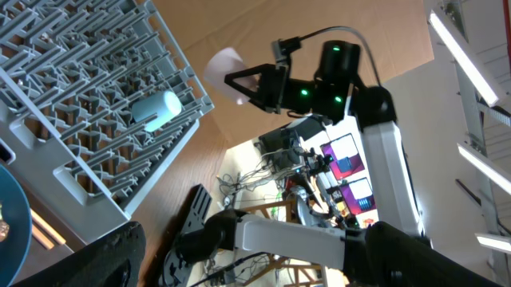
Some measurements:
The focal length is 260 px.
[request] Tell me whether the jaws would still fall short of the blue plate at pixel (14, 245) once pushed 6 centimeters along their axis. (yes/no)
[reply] Yes.
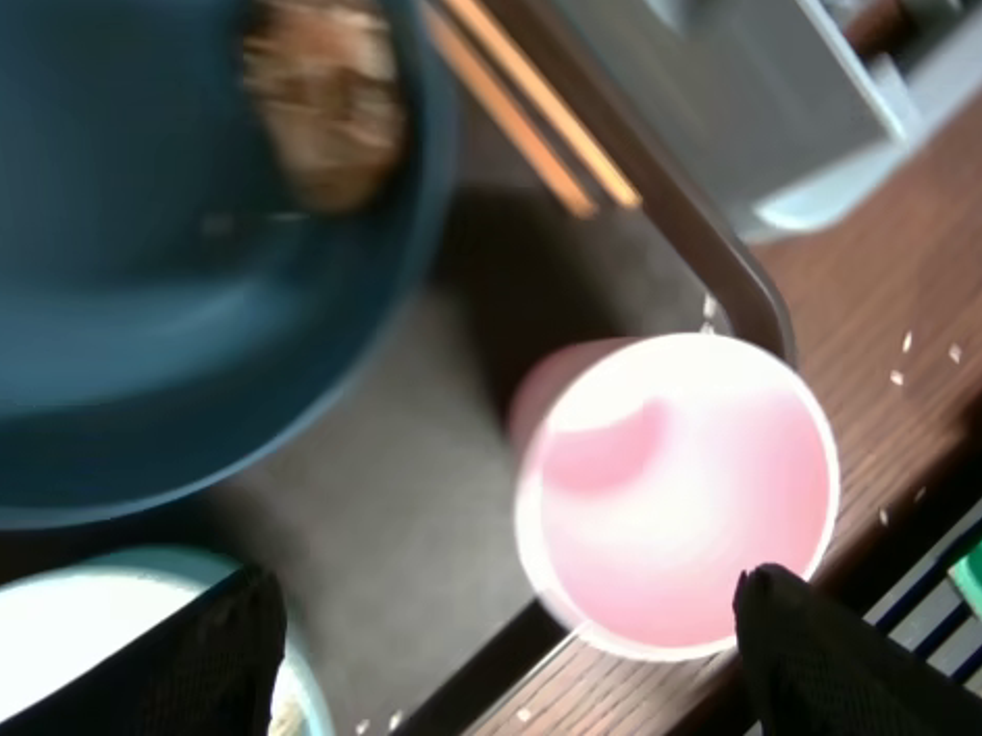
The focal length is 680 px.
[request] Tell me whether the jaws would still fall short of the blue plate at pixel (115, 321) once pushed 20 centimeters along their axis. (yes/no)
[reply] No.
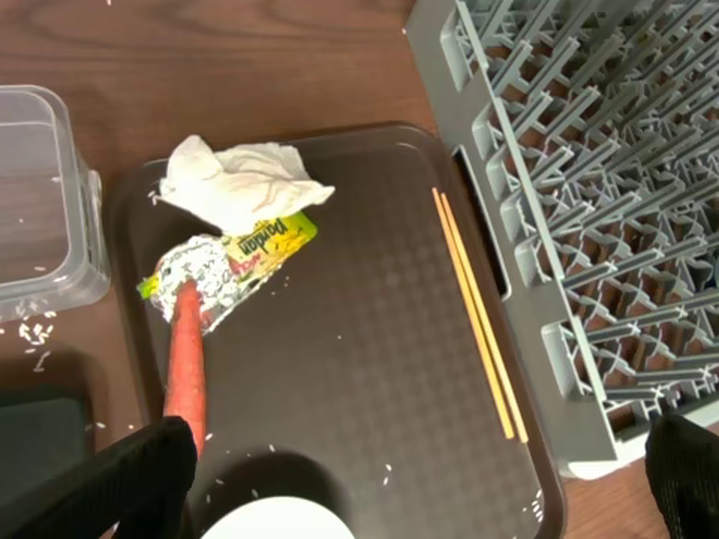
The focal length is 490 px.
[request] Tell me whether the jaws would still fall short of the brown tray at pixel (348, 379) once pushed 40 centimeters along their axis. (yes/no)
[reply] No.
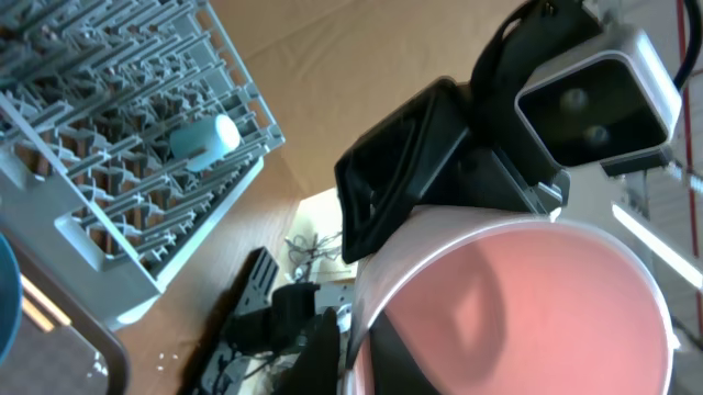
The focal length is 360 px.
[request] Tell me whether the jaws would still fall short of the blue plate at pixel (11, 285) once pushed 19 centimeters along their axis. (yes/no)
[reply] No.
